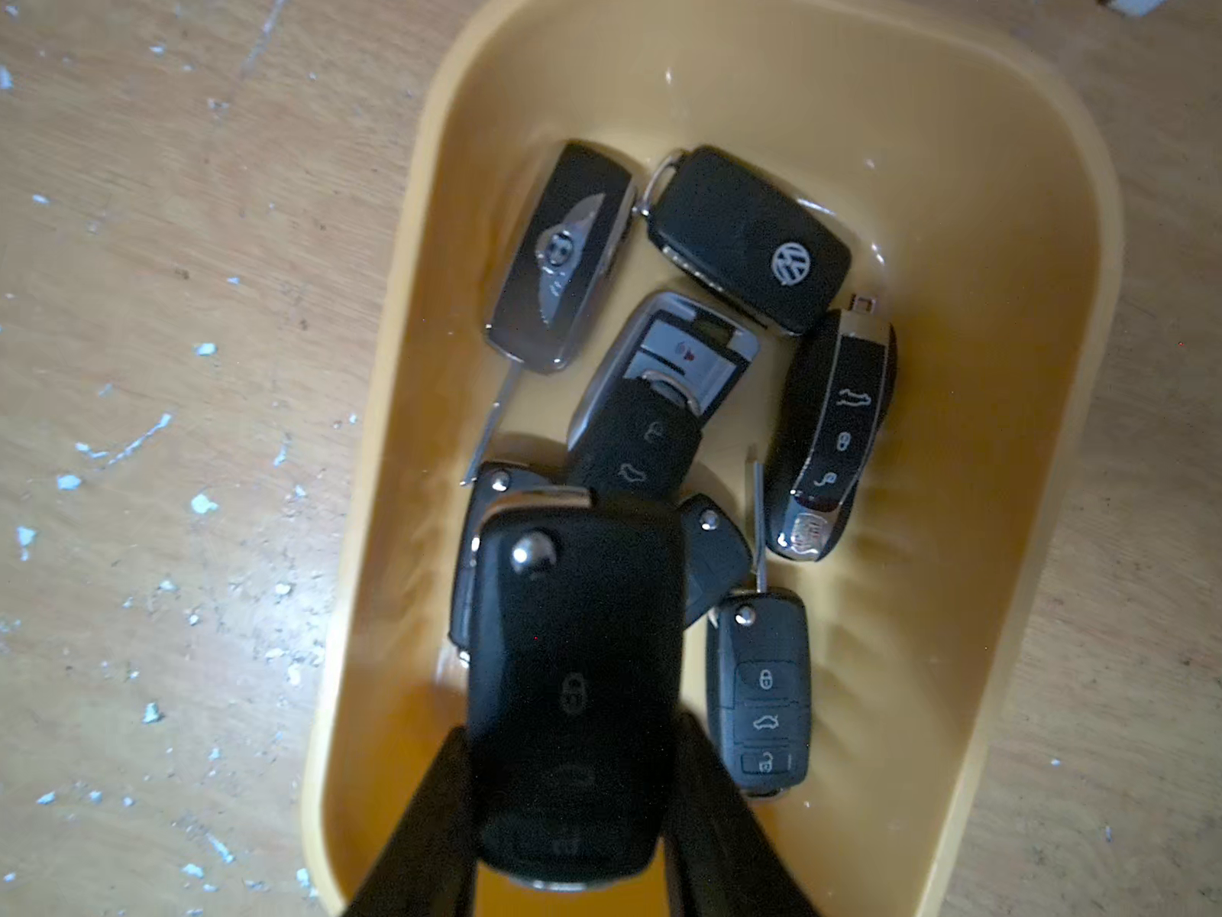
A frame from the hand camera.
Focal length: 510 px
Please, the length of the black flip car key at (843,371)? 8.4 centimetres.
